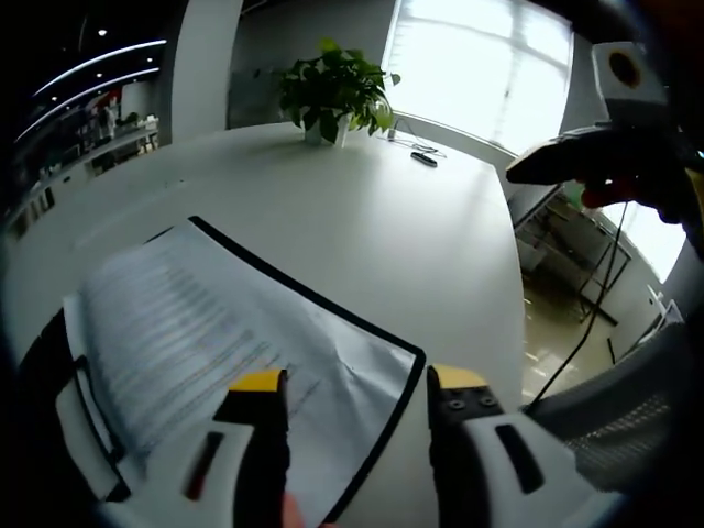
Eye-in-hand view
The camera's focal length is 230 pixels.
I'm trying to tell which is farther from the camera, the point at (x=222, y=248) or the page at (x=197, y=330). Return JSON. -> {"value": "point at (x=222, y=248)"}
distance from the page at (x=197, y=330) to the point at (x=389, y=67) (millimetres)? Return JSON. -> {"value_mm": 2583}
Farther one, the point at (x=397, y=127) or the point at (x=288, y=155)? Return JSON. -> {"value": "point at (x=397, y=127)"}
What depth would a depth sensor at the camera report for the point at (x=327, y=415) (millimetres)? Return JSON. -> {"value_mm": 108}
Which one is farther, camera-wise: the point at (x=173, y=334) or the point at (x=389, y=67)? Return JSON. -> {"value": "point at (x=389, y=67)"}
